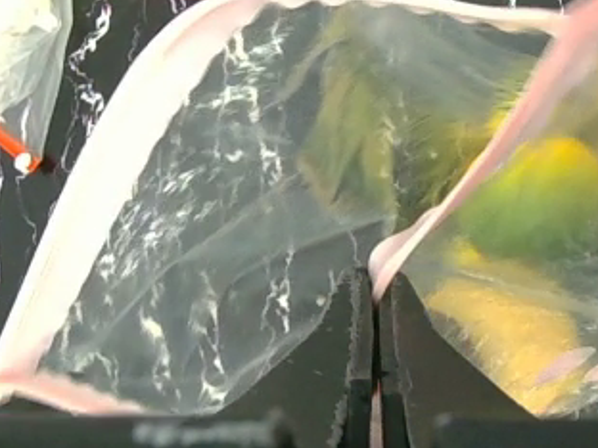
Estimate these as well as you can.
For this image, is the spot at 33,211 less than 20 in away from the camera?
no
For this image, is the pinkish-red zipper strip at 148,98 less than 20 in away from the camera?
yes
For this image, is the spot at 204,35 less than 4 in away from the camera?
no
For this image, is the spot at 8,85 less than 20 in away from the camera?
no
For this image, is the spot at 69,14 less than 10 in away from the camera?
no
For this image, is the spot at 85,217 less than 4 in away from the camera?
no
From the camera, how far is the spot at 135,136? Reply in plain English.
The camera's distance to the spot at 135,136 comes out to 8.1 in.
